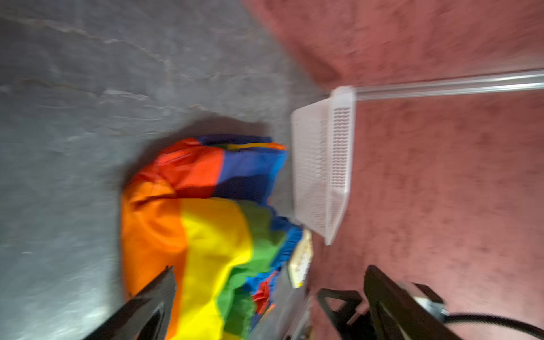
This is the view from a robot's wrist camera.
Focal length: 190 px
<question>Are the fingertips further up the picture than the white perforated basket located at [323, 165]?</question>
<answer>No.</answer>
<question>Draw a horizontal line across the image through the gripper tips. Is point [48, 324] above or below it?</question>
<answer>Below.</answer>
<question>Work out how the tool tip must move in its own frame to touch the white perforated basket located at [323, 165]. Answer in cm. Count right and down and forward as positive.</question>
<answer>[+12.0, +9.0, +30.9]</answer>
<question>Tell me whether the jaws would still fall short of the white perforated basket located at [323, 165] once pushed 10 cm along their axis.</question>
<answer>Yes.</answer>
